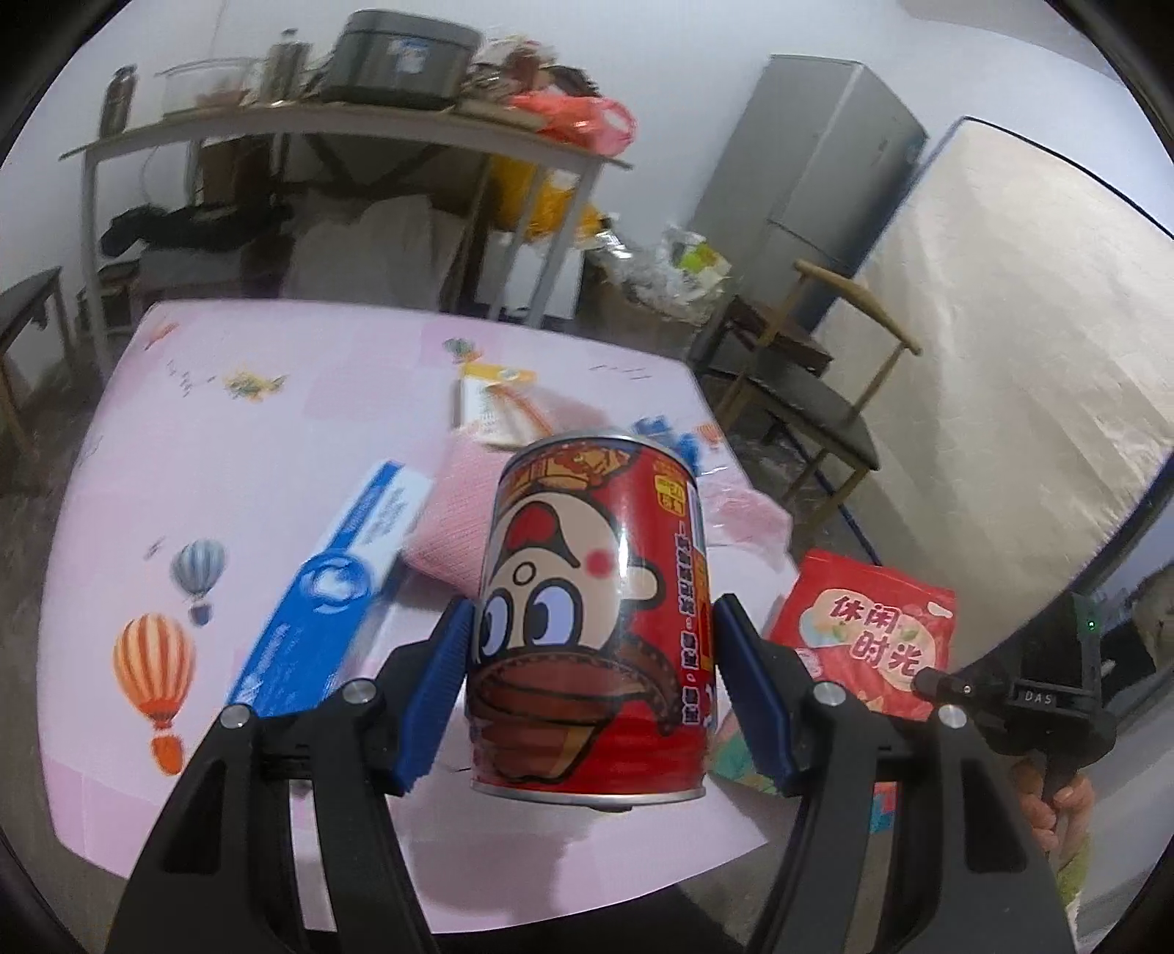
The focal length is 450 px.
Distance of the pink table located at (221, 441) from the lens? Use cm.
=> approx. 26.8cm
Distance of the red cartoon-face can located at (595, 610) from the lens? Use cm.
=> approx. 8.6cm
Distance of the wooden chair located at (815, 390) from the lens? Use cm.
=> approx. 107.4cm
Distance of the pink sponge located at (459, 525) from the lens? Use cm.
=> approx. 24.7cm
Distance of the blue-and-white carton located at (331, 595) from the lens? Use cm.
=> approx. 19.8cm
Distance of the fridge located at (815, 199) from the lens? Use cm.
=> approx. 132.8cm
